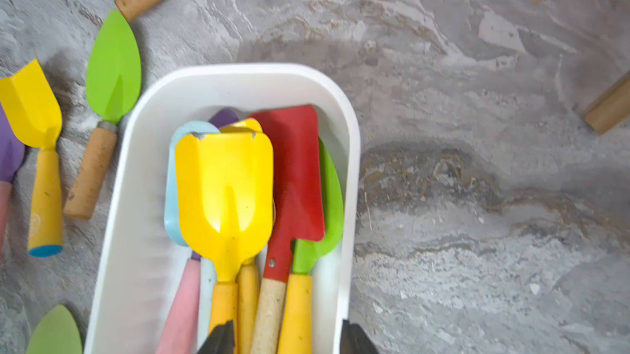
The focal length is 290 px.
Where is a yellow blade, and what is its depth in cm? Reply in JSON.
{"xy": [25, 95], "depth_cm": 31.8}
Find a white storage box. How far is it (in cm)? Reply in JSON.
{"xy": [142, 260], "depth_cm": 21.8}
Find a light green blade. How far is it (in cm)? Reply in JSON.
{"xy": [112, 77], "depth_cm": 29.9}
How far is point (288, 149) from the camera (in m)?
0.21
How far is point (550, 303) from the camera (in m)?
0.18
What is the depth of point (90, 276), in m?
0.28
